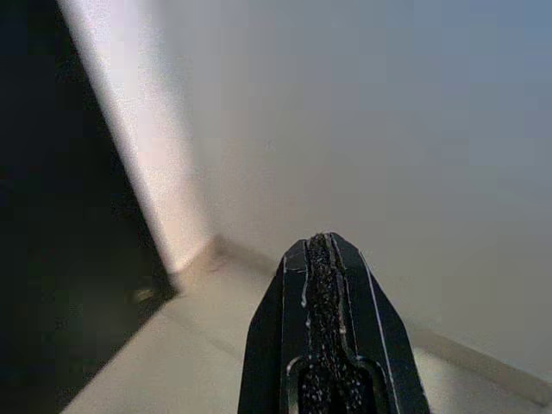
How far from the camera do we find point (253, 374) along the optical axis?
0.068 meters

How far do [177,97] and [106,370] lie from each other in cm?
70.3

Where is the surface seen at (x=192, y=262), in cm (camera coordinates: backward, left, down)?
(-107.0, 26.5, 16.4)

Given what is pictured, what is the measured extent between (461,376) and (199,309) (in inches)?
27.82

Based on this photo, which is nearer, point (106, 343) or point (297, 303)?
point (297, 303)

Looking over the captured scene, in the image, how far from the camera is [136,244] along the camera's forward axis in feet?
2.754

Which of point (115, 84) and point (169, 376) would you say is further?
point (169, 376)

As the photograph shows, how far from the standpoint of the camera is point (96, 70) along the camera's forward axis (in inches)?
24.65

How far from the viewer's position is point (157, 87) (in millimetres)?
754

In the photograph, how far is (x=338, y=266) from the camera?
0.272 ft

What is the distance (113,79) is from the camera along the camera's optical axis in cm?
66.7

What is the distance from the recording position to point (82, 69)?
597 mm

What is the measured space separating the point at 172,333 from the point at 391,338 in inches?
39.26

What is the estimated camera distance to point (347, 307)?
2.85 inches

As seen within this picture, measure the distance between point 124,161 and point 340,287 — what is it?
2.473 ft

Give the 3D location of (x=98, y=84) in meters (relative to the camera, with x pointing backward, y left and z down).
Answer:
(-0.638, 0.331, -0.226)

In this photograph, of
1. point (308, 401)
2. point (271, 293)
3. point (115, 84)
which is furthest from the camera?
point (115, 84)

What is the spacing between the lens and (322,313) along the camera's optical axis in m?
0.071

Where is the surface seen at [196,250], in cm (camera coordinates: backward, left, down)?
(-107.1, 25.4, 12.8)

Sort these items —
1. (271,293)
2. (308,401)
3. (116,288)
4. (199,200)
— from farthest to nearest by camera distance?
(199,200)
(116,288)
(271,293)
(308,401)

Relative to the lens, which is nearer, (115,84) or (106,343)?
(115,84)

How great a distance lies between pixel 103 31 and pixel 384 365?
73.6 cm

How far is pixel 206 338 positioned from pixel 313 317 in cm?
95.7
